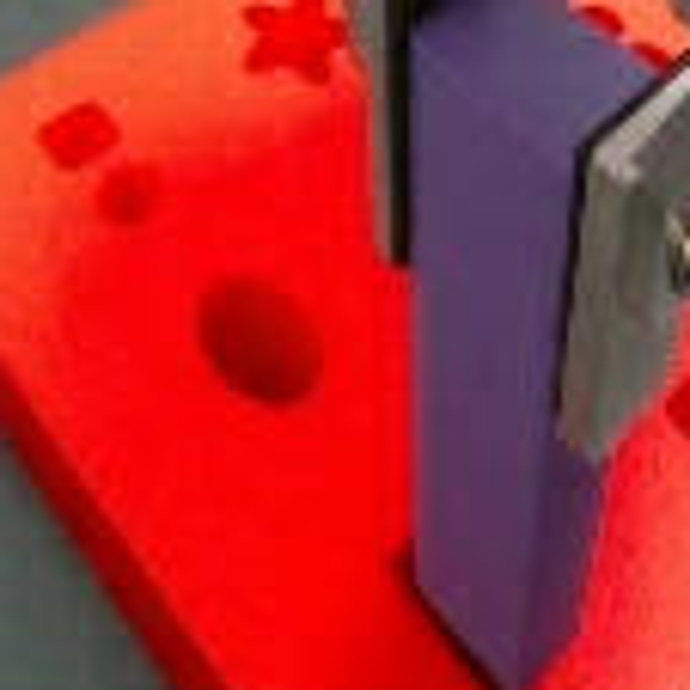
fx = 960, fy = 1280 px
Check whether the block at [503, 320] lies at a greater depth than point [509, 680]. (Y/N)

N

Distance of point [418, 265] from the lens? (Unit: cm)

~14.7cm

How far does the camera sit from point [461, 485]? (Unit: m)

~0.162m

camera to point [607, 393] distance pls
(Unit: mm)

~123mm

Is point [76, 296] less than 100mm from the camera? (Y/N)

N

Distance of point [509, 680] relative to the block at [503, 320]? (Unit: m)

~0.069m

